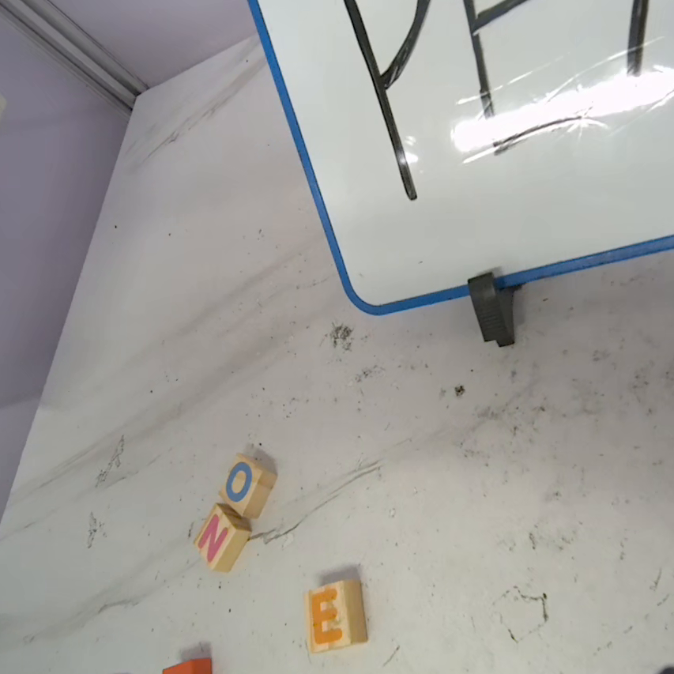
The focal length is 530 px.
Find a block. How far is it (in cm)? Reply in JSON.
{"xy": [333, 604], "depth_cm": 28.4}
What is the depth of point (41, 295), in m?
0.63
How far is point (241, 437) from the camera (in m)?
0.38
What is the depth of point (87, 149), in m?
0.68
